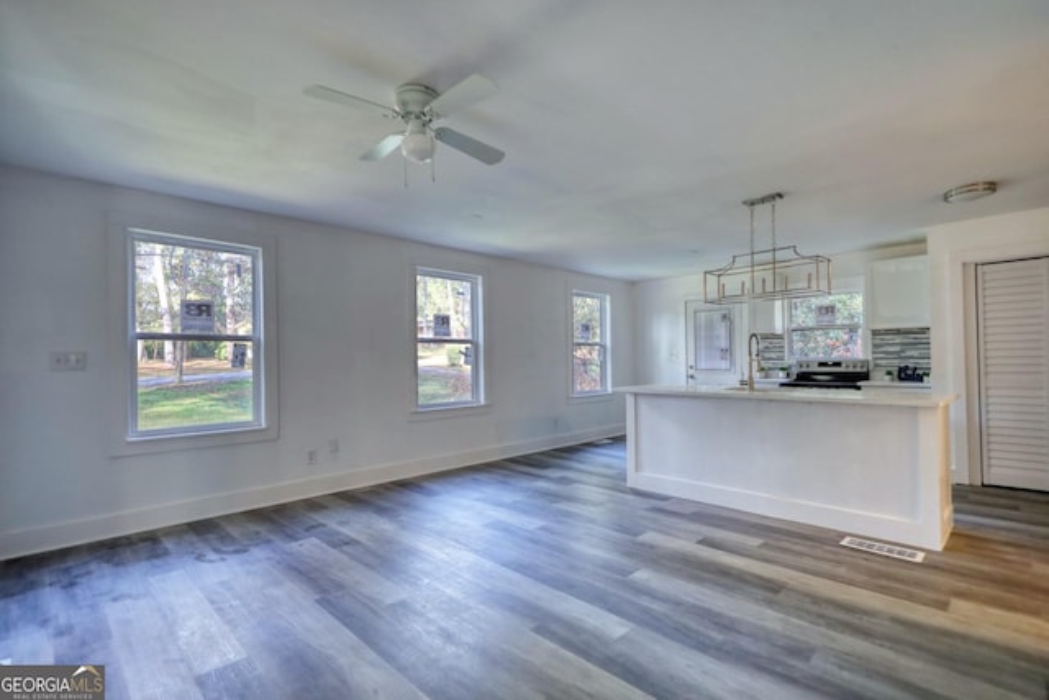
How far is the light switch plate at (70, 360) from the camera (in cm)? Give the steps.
Edges: (49, 361), (87, 361)
Physical size ≈ 25.5 cm
Size in pixels = 87 - 49 = 38 px
Focal length ≈ 510 px
Distance = focal length × physical size / size in pixels = 510 × 25.5 / 38 = 342.2 cm
